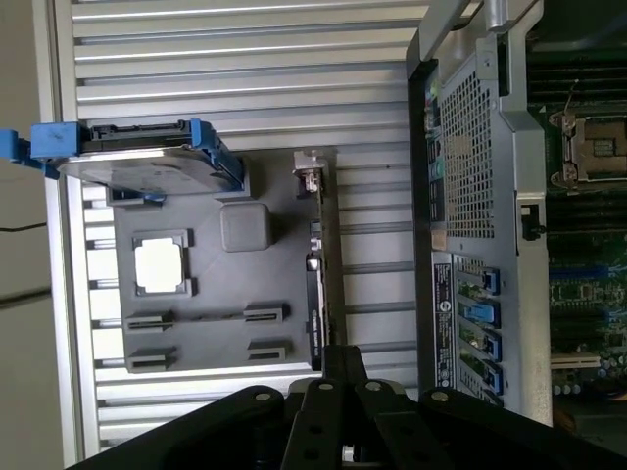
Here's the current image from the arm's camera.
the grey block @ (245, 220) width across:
2.9 centimetres
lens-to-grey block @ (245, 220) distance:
23.4 centimetres
